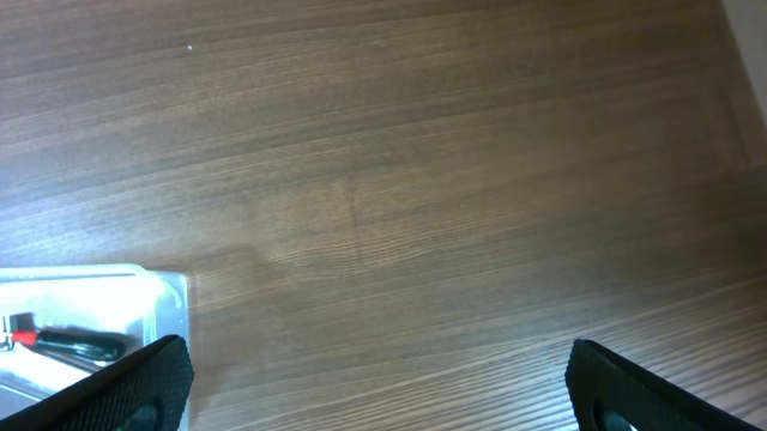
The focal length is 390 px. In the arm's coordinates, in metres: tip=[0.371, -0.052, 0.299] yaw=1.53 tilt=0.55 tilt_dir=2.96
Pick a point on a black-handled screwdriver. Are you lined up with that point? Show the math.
Black-handled screwdriver: at (97, 347)
Spot straight below the gripper: (355, 282)
Gap right in the picture ≈ -0.250 m
Gap up in the picture ≈ -0.065 m
Picture right, in the arm's axes = (cos(yaw), sin(yaw)) = (cos(1.53), sin(1.53)) = (0.041, 0.999)
Picture up, in the arm's axes = (-sin(yaw), cos(yaw)) = (-0.999, 0.041)
Move = gap right · picture right + gap up · picture up = -0.250 · (0.041, 0.999) + (-0.065) · (-0.999, 0.041) = (0.055, -0.252) m
Target = tip + move = (0.371, -0.052) + (0.055, -0.252) = (0.426, -0.304) m
Distance to move = √(0.055² + (-0.252)²) = 0.258 m
Lined up (within 0.02 m)? 0.258 ≥ 0.02, so no
